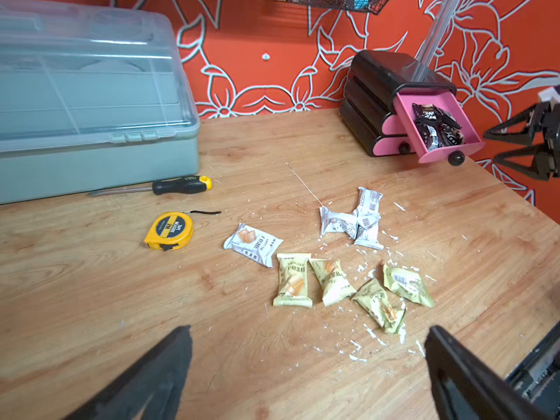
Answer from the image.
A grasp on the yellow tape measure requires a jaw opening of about 61 millimetres.
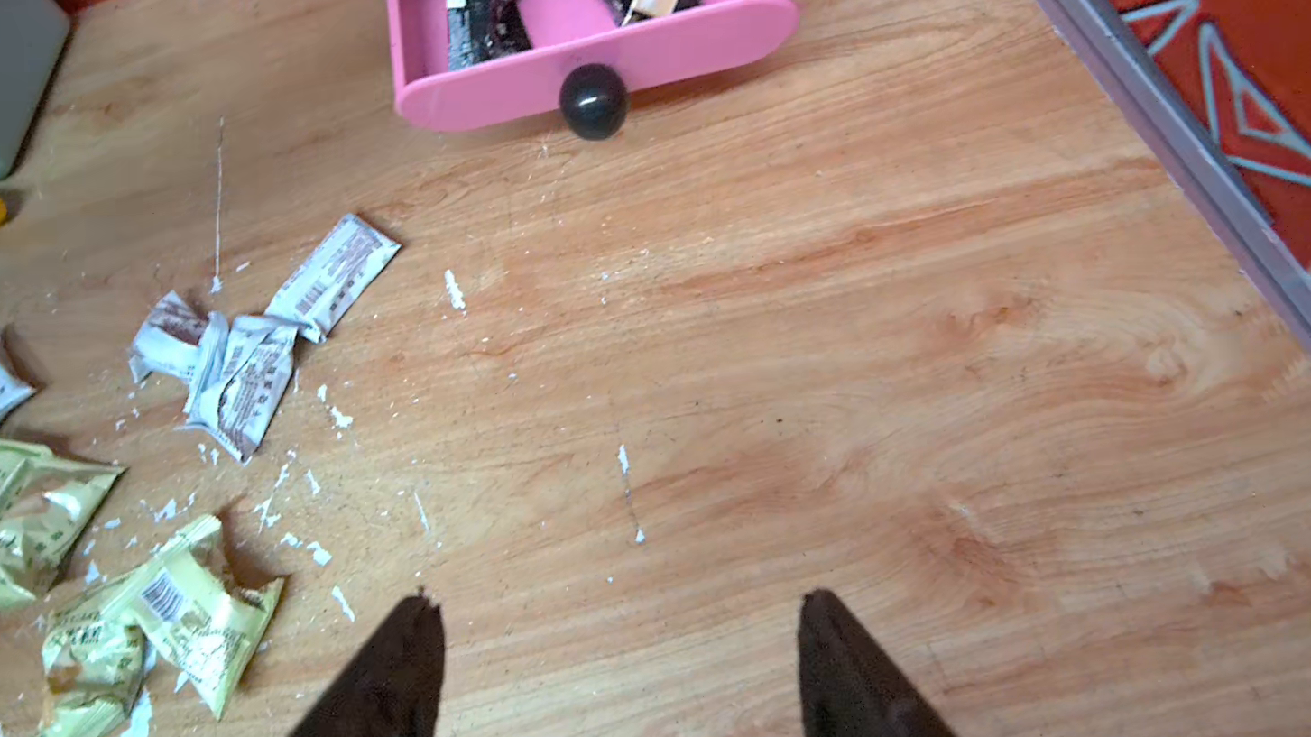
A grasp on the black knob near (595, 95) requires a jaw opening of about 28 millimetres.
